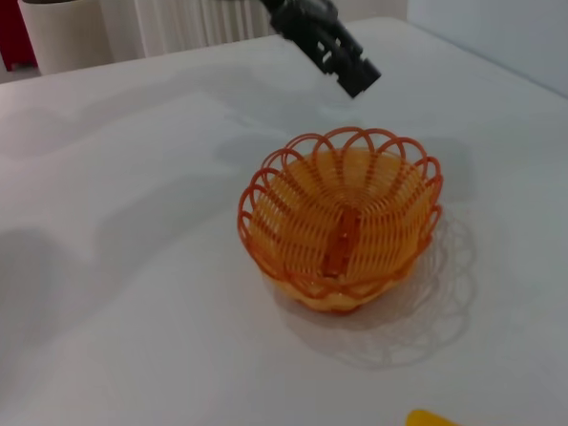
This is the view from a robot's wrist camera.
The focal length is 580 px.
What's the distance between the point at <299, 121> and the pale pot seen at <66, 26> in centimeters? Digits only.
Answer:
134.1
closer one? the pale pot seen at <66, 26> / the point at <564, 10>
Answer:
point at <564, 10>
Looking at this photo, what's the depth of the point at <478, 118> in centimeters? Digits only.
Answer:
54.3
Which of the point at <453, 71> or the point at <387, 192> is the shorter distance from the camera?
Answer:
point at <387, 192>
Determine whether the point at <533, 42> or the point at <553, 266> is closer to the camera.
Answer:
point at <553, 266>
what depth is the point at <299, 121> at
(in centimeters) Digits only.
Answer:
57.0
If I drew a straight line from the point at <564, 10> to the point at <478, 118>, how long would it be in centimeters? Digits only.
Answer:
13.1
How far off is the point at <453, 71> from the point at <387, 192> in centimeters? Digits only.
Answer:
30.4
